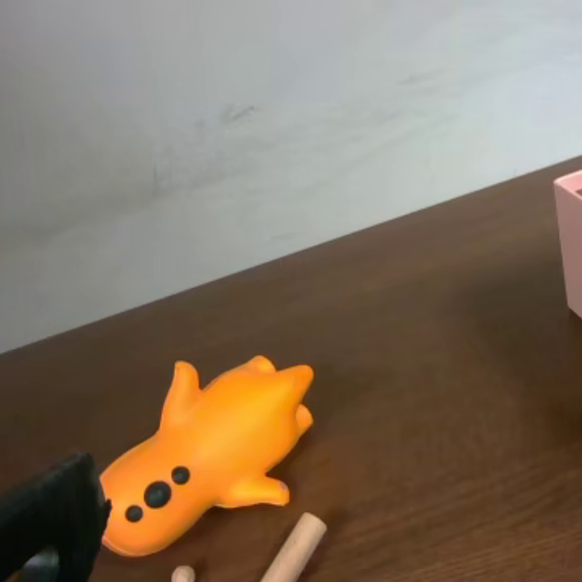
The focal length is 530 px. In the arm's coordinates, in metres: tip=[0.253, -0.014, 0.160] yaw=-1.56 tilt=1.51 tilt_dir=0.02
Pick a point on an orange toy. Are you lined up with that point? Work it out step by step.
Orange toy: at (233, 425)
Spot straight below the gripper: below the image
Error right in the image ≈ -0.111 m
Error up in the image ≈ 0.165 m
Image right, in the arm's axes = (cos(yaw), sin(yaw)) = (cos(-1.56), sin(-1.56)) = (0.011, -1.000)
Image up, in the arm's axes = (-sin(yaw), cos(yaw)) = (1.000, 0.011)
Move = error right * image right + error up * image up = -0.111 * (0.011, -1.000) + 0.165 * (1.000, 0.011) = (0.164, 0.113) m
New position = tip + move = (0.253, -0.014) + (0.164, 0.113) = (0.417, 0.099) m
Distance to move = sqrt(0.164^2 + 0.113^2) = 0.199 m
Lined up (within 0.02 m)? 0.199 >= 0.02, so no
